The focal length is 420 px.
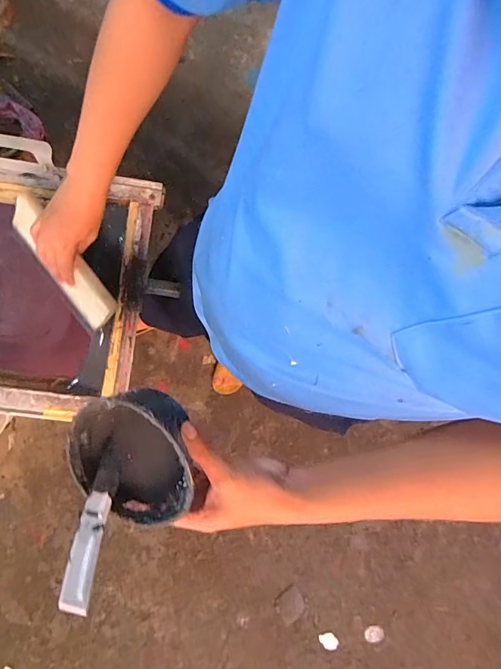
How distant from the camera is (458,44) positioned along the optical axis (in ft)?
0.538

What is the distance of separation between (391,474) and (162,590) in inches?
42.77

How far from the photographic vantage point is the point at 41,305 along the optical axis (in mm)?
624

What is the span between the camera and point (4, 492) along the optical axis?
116.0cm

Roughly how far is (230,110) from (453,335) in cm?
136.8

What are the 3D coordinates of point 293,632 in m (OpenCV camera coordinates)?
(0.094, 0.803, 1.301)

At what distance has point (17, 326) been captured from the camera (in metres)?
0.611

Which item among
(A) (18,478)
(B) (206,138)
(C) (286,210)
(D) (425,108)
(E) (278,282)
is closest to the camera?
(D) (425,108)

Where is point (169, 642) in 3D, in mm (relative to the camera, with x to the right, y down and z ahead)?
(-242, 832, 1235)

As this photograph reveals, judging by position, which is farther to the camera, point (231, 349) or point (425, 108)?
point (231, 349)

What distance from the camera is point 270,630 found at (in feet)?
4.230

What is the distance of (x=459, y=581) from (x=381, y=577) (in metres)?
0.223

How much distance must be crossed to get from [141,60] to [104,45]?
0.036 m

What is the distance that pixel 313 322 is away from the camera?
0.315m

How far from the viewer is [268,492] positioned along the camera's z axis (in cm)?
40.8

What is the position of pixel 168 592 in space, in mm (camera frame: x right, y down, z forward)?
(-250, 714, 1255)

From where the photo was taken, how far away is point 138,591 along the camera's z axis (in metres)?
1.234

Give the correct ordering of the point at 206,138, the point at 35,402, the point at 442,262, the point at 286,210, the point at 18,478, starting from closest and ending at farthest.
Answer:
the point at 442,262 < the point at 286,210 < the point at 35,402 < the point at 18,478 < the point at 206,138

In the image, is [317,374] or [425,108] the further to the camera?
[317,374]

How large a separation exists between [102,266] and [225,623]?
1.059 metres

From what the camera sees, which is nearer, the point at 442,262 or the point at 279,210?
the point at 442,262

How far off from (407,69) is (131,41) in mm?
276

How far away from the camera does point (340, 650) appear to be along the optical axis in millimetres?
1335
